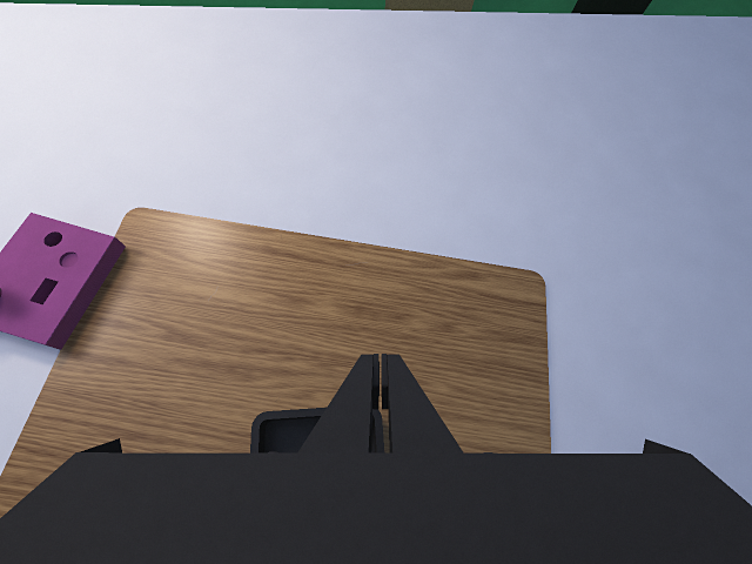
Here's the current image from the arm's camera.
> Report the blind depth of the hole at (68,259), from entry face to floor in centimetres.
0.4 centimeters
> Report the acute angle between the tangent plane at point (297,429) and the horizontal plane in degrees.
0 degrees
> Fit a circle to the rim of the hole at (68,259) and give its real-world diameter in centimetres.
1.6 centimeters
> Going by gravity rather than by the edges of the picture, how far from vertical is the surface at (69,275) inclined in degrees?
90 degrees
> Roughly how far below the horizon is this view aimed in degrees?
67 degrees
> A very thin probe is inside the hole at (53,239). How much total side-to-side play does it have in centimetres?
1.6 centimeters
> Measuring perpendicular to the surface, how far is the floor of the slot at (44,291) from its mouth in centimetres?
1.4 centimeters
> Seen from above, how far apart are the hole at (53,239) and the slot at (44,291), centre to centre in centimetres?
5.4 centimeters
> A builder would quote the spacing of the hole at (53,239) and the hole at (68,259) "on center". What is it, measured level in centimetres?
2.9 centimeters
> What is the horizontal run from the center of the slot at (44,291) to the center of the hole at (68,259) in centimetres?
3.4 centimeters
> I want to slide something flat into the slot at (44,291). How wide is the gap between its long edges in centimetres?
1.3 centimeters
